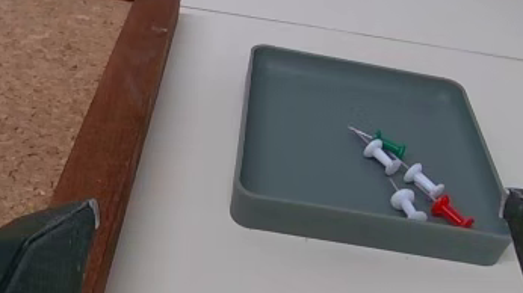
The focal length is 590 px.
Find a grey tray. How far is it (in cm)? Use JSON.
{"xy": [281, 153], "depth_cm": 20.8}
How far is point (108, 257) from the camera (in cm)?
15.7
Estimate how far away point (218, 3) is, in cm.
29.7
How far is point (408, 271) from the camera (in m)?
0.183
